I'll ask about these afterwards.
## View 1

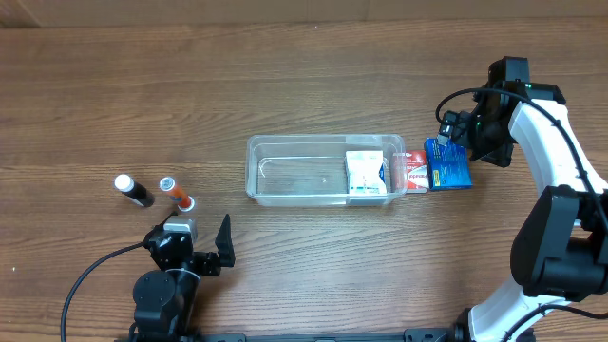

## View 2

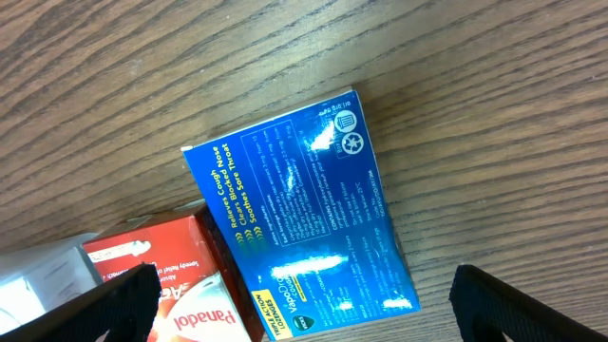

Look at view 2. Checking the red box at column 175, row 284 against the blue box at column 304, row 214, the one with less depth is the blue box.
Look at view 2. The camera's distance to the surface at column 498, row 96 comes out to 14 centimetres.
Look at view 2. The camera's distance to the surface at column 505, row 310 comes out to 7 centimetres.
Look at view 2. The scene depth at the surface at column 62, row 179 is 19 centimetres.
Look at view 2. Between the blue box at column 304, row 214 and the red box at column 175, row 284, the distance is 8 centimetres.
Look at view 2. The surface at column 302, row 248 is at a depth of 14 centimetres.
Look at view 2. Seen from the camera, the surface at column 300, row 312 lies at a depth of 15 centimetres.
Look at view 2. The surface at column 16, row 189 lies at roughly 19 centimetres from the camera.
